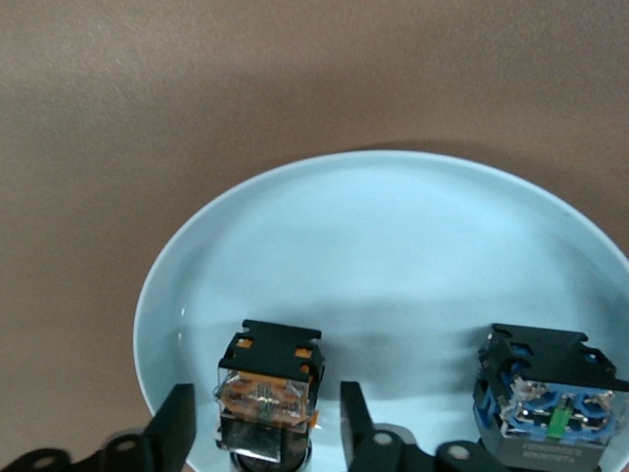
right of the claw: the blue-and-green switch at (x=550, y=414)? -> yes
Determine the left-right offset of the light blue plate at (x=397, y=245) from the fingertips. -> It's 1.8 in to the right.
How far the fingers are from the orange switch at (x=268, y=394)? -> 1.0 in, roughly.
